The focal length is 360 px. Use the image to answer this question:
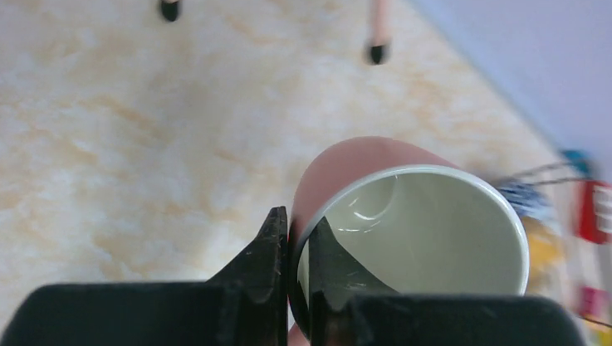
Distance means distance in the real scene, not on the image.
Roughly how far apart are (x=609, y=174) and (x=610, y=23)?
34.7 cm

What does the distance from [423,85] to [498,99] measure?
5.89 inches

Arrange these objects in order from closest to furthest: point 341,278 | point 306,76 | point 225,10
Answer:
1. point 341,278
2. point 225,10
3. point 306,76

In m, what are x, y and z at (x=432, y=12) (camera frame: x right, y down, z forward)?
(0.174, -0.221, 0.496)

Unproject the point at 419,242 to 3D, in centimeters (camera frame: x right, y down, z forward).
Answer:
(5.1, 3.1, 16.3)

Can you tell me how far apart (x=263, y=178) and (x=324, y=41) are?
0.577 feet

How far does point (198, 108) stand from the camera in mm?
346

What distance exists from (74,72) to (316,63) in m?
0.239

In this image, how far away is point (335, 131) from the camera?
1.359 ft

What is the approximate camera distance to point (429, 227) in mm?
159

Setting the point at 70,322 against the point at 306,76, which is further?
the point at 306,76

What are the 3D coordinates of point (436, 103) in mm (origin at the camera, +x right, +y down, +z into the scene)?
(176, -94, 486)

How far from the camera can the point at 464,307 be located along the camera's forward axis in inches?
1.28

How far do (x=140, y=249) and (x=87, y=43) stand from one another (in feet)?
0.614

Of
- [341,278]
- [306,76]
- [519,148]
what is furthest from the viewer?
[519,148]

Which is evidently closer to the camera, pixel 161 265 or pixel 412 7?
pixel 161 265

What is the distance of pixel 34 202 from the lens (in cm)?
28.4

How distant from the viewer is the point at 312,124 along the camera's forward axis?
401 mm

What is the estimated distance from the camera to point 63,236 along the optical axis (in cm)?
29.2

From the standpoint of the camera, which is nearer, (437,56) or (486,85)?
(437,56)

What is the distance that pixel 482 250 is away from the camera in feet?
0.447

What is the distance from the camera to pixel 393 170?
4.06 inches

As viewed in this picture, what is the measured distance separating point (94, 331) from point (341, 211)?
0.149 meters
